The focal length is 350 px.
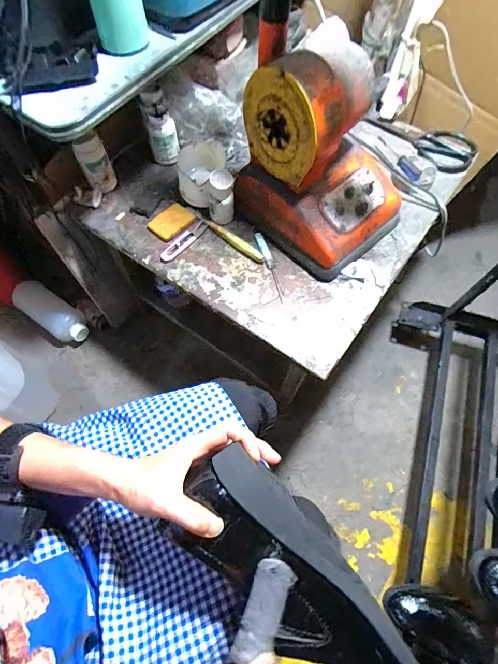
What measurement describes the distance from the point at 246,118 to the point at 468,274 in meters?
0.864

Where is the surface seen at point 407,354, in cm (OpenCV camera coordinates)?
(42.2, 6.4, 94.1)

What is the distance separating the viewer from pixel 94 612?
0.300m

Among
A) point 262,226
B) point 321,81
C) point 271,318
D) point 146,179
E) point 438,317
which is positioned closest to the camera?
point 321,81

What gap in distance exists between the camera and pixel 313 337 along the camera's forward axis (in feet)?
1.736

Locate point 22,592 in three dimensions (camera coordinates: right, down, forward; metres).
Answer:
(-0.198, 0.228, 0.275)

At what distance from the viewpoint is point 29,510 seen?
0.287m

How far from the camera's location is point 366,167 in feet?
1.891

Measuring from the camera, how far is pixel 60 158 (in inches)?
22.88

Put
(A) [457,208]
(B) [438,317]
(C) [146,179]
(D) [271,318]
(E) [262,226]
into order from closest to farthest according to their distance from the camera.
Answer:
(D) [271,318], (E) [262,226], (C) [146,179], (B) [438,317], (A) [457,208]

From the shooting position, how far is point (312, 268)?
0.576 meters

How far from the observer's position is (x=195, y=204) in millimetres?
624

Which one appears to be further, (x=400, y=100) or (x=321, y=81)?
(x=400, y=100)

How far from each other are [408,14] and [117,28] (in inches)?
18.49

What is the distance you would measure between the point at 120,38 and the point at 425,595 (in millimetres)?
1063

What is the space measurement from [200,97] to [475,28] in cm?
47.9

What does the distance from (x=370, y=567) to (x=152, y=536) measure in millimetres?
587

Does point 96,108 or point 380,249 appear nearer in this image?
point 96,108

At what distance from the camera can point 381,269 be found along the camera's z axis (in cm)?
58.7

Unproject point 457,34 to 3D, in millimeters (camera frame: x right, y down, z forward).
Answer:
(358, -509, 661)

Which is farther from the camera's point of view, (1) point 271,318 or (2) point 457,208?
(2) point 457,208

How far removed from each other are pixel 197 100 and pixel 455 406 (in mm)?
892

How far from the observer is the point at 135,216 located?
632 millimetres
